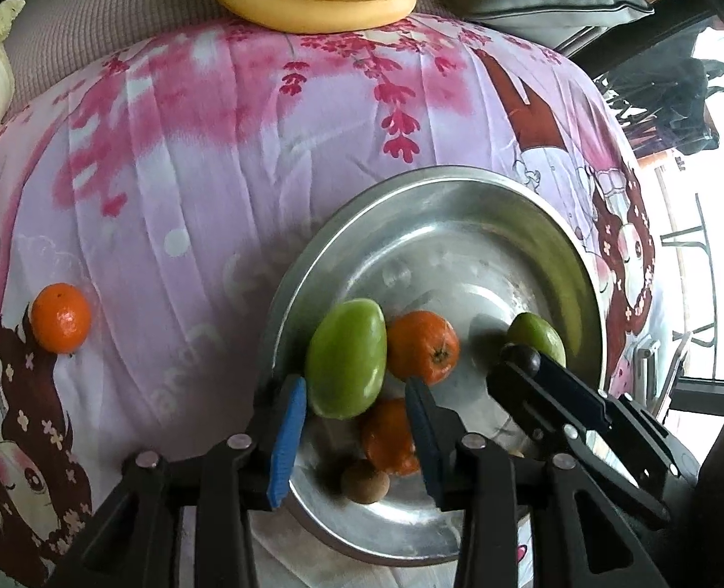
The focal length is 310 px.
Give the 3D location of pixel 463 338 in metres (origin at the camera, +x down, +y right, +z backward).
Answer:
(0.026, 0.062, -0.182)

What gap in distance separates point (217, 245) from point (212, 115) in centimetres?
8.5

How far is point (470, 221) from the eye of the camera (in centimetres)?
18.2

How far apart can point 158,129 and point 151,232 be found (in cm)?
6.8

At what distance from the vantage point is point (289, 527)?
0.148 metres

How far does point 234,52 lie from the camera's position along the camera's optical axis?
6.15 inches

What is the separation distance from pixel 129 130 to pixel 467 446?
0.771 ft

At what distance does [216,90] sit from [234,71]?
0.065 feet

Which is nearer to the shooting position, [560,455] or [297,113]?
[560,455]

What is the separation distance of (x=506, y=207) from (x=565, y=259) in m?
0.061

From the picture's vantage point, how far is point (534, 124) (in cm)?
21.8

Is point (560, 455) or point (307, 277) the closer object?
point (560, 455)

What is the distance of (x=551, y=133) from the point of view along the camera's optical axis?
223 mm

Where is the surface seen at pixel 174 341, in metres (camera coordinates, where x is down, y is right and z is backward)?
(0.024, -0.098, -0.141)

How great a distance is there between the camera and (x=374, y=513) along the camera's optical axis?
155mm

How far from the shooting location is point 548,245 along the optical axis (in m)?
0.186

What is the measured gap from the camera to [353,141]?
174mm

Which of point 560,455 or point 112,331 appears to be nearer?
point 560,455

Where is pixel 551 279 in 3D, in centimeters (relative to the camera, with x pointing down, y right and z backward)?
(-1.2, 13.6, -19.5)

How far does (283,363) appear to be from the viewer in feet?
0.445

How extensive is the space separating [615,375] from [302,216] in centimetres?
32.5
